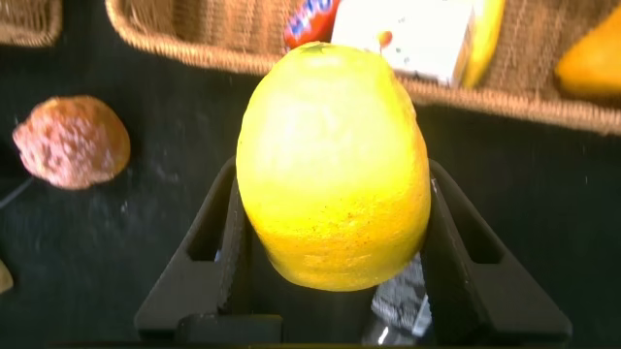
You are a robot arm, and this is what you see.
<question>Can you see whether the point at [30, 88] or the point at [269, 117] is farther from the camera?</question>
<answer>The point at [30, 88].</answer>
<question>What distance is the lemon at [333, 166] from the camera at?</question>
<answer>8.3 centimeters.</answer>
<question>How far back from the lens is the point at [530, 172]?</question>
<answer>25.1 centimeters.</answer>
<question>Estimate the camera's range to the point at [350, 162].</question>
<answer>8.3 centimeters.</answer>
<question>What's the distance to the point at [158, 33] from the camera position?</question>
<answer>22.6 centimeters.</answer>
